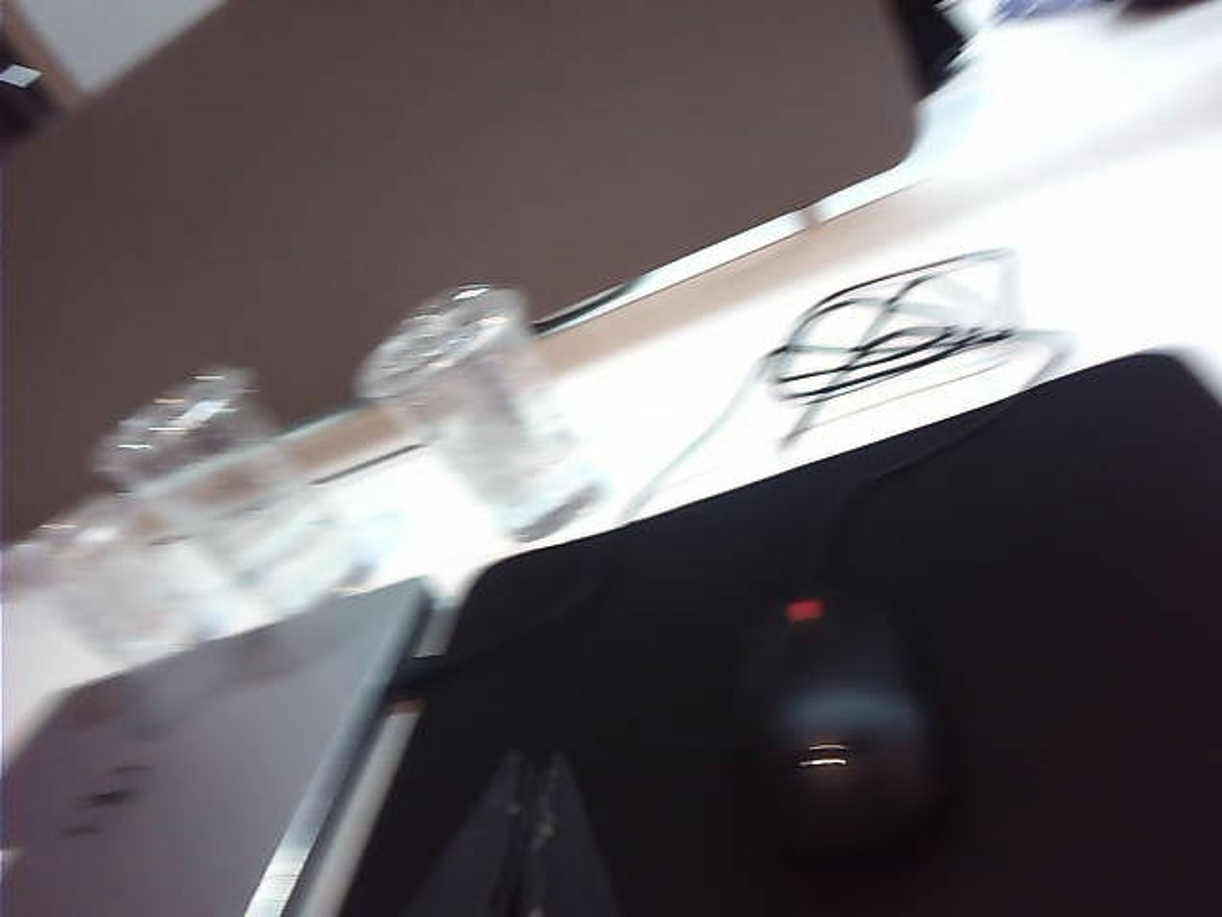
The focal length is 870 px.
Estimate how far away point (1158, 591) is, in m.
0.266
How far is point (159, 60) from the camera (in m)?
0.666
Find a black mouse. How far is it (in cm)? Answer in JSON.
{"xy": [837, 721], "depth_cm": 24.6}
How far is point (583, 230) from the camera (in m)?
0.702
